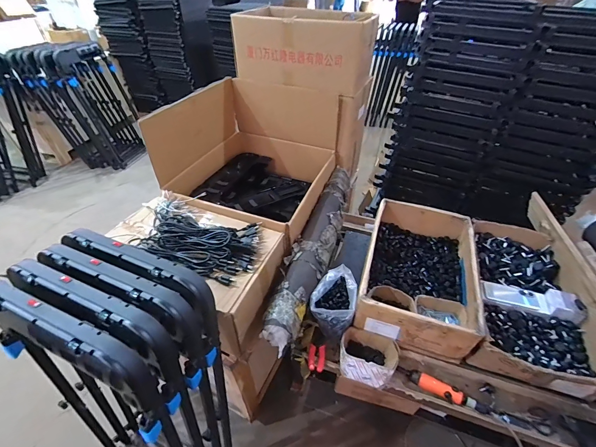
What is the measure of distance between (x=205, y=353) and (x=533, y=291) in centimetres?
105.5

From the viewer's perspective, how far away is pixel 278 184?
4.830ft

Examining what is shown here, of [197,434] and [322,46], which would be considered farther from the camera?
[322,46]

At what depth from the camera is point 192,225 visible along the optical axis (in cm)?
95.2

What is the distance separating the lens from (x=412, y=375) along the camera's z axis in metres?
0.884

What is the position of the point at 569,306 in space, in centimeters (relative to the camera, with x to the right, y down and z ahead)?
(81.3, 24.9, 88.4)

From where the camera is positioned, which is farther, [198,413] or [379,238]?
[379,238]

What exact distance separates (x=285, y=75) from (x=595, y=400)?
4.844ft

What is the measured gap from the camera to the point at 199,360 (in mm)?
751

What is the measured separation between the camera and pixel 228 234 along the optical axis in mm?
909

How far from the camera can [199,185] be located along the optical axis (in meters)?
1.245

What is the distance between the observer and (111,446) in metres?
1.226

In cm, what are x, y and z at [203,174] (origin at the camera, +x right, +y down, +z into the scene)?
(-40.3, -21.0, 125.9)

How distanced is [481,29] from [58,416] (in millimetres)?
2663

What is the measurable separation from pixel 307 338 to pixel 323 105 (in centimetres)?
93.8

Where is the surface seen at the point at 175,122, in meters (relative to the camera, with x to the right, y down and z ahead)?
(-0.451, -0.370, 1.088)

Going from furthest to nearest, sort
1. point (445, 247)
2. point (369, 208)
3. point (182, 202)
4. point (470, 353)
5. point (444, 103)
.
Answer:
point (369, 208)
point (444, 103)
point (445, 247)
point (182, 202)
point (470, 353)

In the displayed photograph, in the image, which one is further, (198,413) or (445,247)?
(445,247)

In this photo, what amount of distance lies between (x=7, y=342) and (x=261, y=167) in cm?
108.6

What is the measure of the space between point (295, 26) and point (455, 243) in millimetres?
1047

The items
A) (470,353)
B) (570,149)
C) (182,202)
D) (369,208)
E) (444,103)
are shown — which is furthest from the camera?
(369,208)

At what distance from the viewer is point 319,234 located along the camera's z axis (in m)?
1.027

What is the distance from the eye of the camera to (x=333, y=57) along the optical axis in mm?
1133
